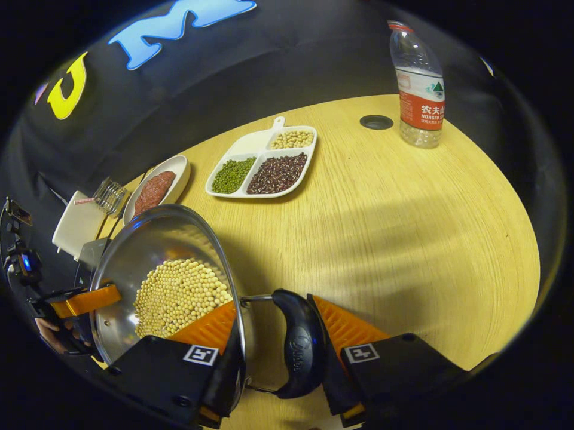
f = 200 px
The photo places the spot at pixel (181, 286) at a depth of 6.8 in.
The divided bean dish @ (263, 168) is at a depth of 9.8 in.
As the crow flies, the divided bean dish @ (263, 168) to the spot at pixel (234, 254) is 5.3 in.
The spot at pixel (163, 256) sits 7.8 in from the camera.
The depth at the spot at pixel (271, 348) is 4.9 in.
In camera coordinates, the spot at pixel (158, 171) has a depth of 15.2 in.
